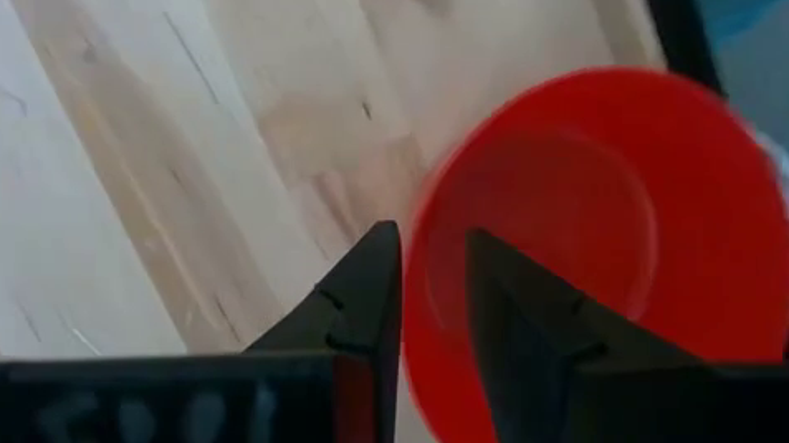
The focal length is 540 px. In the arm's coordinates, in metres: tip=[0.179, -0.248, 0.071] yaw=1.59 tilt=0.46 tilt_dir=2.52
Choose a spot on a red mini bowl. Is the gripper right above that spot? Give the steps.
Red mini bowl: pixel (611, 172)
Going straight down, the gripper lands at: (363, 218)
Error right in the picture ≈ 0.085 m
Error up in the picture ≈ 0.014 m
Picture right, in the arm's axes = (cos(yaw), sin(yaw)) = (cos(1.59), sin(1.59)) = (-0.019, 1.000)
Picture up, in the arm's axes = (-sin(yaw), cos(yaw)) = (-1.000, -0.019)
Move = error right · picture right + error up · picture up = 0.085 · (-0.019, 1.000) + 0.014 · (-1.000, -0.019) = (-0.016, 0.085) m
Goal = tip + move = (0.179, -0.248) + (-0.016, 0.085) = (0.163, -0.163) m
Length of the move = √((-0.016)² + 0.085²) = 0.086 m
Lined up (within 0.02 m)? 0.086 ≥ 0.02, so no
